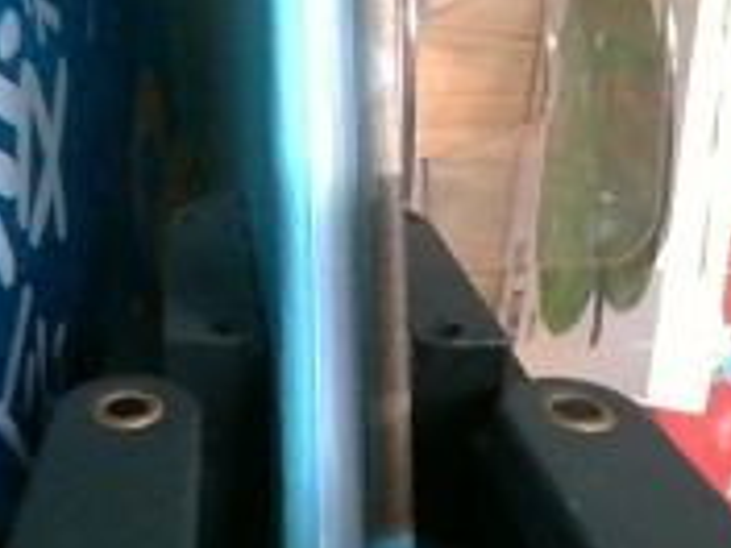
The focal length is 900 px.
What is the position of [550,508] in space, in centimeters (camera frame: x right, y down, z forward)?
(1.3, 1.7, 6.8)

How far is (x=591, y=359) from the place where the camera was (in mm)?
293

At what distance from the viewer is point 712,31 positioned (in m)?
0.262

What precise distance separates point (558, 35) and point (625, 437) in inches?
11.54

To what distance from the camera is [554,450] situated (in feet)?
0.238

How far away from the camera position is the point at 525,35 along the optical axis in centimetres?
39.8

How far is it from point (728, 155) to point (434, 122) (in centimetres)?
13.5

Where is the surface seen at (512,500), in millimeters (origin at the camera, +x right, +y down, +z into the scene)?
(11, 18, 74)

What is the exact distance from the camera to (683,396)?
0.837ft

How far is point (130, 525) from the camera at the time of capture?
5.8cm

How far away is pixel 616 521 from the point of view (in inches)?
2.56

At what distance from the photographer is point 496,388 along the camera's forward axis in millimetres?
83

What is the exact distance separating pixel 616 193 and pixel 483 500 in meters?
0.209

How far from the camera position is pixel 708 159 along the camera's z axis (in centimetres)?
26.0

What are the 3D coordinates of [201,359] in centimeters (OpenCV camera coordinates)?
(-1.5, 0.7, 7.8)

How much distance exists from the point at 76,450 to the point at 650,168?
0.745ft

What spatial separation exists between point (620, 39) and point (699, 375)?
108 millimetres
